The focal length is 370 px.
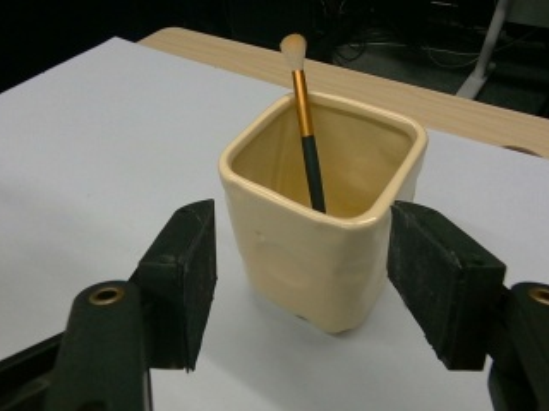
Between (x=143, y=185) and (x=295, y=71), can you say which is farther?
(x=143, y=185)

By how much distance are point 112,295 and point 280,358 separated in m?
0.171

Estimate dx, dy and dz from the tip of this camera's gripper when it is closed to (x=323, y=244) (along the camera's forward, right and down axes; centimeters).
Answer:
(4.1, 1.2, 0.9)

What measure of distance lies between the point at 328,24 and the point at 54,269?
73.18 inches

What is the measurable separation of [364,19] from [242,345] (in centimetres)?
207.6

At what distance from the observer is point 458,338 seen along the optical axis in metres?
0.073

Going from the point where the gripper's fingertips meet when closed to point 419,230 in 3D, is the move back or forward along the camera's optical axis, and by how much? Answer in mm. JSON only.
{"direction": "back", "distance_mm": 28}

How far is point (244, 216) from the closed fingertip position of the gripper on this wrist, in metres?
0.068

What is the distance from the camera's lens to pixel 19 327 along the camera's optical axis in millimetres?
244

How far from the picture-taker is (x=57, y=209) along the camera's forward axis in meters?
0.318

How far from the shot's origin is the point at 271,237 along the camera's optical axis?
0.573 ft

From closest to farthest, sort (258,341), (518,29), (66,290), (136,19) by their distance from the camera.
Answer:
(258,341) → (66,290) → (136,19) → (518,29)

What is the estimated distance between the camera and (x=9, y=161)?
14.47 inches

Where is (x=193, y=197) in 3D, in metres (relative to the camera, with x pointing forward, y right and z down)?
(0.315, -0.069, -0.006)

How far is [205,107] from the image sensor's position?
40.9 cm

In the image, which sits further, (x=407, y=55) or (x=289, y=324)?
(x=407, y=55)

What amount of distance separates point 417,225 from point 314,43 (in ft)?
5.775

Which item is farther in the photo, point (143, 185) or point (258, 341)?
point (143, 185)

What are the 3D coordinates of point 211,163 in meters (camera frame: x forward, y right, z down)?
(0.342, -0.057, -0.039)

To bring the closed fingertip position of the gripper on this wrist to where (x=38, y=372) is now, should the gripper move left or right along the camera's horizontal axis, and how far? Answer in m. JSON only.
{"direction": "left", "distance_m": 0.048}

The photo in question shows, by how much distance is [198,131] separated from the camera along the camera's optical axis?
379mm

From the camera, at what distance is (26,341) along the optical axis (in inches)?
9.36

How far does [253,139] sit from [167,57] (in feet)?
1.217

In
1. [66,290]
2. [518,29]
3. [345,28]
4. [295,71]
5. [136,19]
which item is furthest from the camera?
[345,28]

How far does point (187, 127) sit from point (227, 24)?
1.392 meters

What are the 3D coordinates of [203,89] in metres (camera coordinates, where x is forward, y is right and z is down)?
(0.433, -0.083, -0.135)

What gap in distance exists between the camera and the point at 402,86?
0.441m
